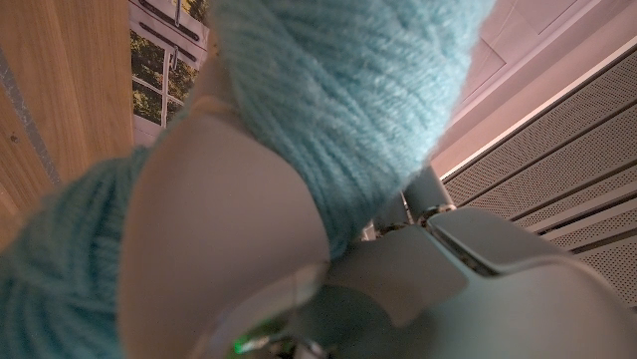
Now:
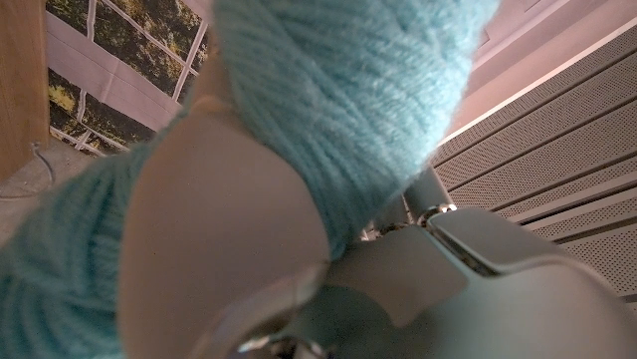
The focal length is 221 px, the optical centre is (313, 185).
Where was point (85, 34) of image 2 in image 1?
[160, 124]
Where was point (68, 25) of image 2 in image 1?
[148, 121]
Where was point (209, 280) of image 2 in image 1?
moved
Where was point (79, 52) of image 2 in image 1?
[156, 137]
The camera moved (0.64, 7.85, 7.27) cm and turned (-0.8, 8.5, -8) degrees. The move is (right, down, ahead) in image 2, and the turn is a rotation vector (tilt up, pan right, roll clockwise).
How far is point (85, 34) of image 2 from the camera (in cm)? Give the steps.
Same point in image 1: (160, 124)
Lens distortion: small, but non-square pixels can throw off triangulation
Depth by eye ~ 51.7 cm
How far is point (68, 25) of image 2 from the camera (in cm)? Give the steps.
Same point in image 1: (148, 121)
Lens distortion: small, but non-square pixels can throw off triangulation
Depth by eye ~ 50.8 cm
